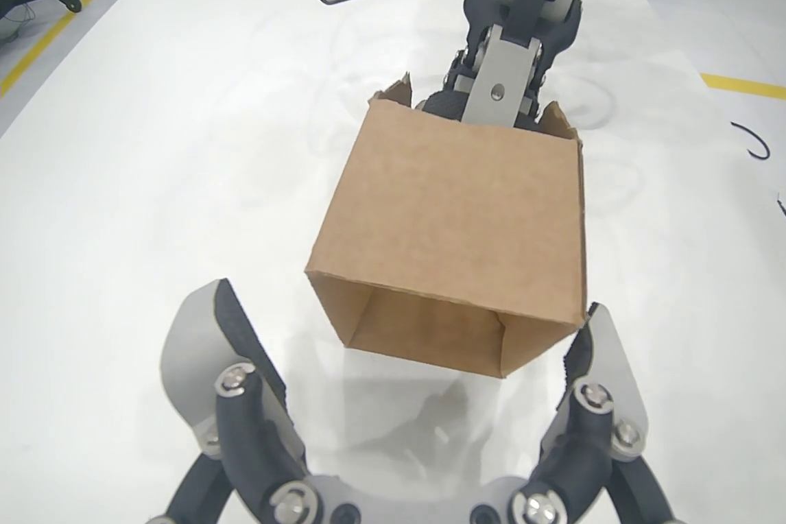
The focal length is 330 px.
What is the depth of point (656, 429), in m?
0.155
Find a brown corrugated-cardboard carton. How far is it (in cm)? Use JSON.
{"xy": [449, 252], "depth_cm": 10.6}
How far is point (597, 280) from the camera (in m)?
0.192
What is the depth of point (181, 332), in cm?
8.4
